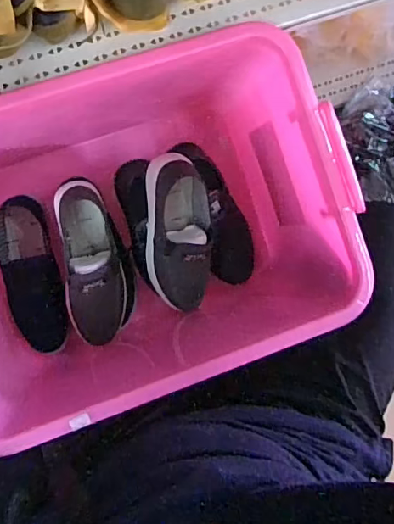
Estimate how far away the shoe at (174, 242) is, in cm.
77.6
